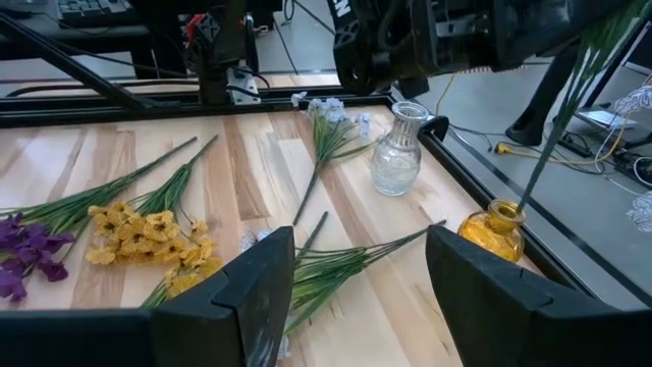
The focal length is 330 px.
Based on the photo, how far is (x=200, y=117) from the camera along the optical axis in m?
0.63

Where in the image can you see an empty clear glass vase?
(397, 150)

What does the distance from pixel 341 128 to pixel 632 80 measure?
379.9 centimetres

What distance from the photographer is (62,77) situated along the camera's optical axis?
674 millimetres

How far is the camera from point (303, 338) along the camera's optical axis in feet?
1.08

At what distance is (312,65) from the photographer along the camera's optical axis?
10.342ft

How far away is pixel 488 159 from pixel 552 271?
2.10 meters

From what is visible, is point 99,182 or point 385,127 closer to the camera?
point 99,182

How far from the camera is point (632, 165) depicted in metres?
2.25

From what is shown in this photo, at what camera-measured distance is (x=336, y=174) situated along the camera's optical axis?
21.29 inches

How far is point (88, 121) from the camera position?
22.48 inches

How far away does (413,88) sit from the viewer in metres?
0.39

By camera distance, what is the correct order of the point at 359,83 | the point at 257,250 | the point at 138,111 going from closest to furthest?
the point at 257,250
the point at 359,83
the point at 138,111

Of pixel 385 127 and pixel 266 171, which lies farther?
pixel 385 127

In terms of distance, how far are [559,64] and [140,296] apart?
274.3 cm

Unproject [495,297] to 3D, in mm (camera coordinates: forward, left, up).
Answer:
(68, -34, -24)

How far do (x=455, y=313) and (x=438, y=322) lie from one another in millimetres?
309

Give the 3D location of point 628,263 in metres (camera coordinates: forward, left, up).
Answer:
(1.734, -1.584, -0.421)
